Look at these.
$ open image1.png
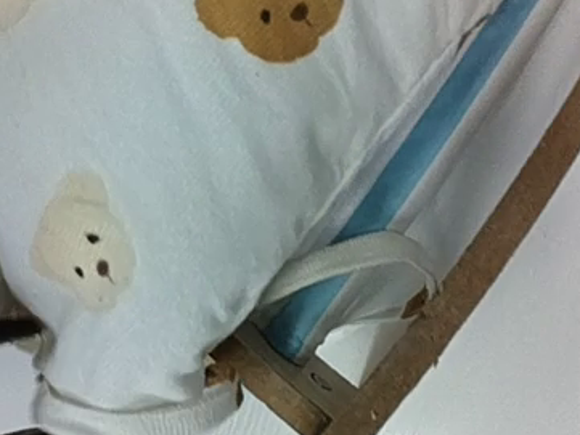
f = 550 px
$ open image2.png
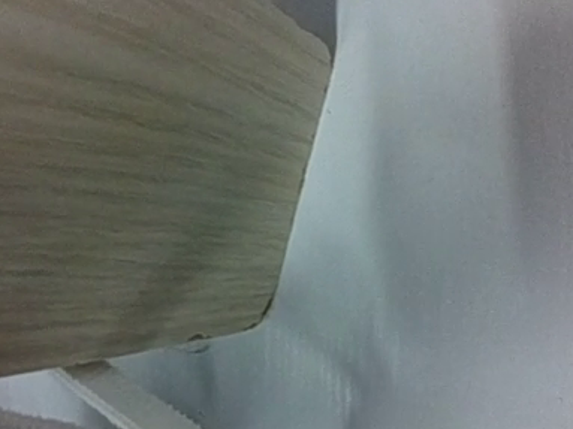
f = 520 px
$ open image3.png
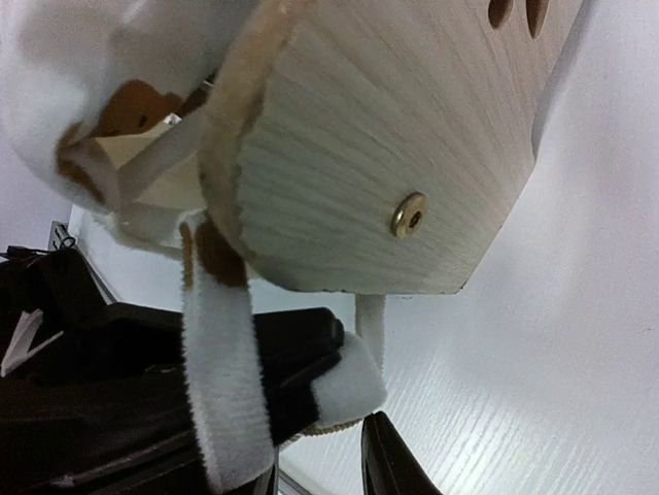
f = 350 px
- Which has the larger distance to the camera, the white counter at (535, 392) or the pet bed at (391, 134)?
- Probably the white counter.
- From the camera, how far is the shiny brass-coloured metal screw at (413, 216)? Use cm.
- Estimated at 8.1 cm.
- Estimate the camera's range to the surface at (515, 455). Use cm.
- It's about 13.4 cm away.
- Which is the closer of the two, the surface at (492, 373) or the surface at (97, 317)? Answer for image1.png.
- It's the surface at (97, 317).
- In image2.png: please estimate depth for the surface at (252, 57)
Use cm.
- I'd estimate 10.3 cm.
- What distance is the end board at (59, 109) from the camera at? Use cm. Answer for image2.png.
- About 7.0 cm.
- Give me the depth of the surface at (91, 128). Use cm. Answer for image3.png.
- Somewhere near 6.0 cm.
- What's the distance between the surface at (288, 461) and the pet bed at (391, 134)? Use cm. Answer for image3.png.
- approx 23.1 cm
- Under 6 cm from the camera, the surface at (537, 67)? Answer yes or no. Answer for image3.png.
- no
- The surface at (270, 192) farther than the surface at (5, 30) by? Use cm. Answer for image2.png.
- Around 6.1 cm deeper.
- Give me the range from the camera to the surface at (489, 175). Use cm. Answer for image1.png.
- Roughly 30.2 cm from the viewpoint.
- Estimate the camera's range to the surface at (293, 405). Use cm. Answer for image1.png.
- It's about 18.3 cm away.
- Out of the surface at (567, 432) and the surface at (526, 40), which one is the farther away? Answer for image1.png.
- It would be the surface at (567, 432).
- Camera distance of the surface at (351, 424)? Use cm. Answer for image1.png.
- Maybe 15.1 cm.
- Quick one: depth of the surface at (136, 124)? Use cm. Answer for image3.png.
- Close to 7.5 cm.
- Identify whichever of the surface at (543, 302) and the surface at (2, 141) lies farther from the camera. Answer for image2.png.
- The surface at (543, 302) sits farther back.
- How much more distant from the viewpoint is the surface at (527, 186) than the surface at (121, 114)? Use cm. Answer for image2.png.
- By about 2.3 cm.
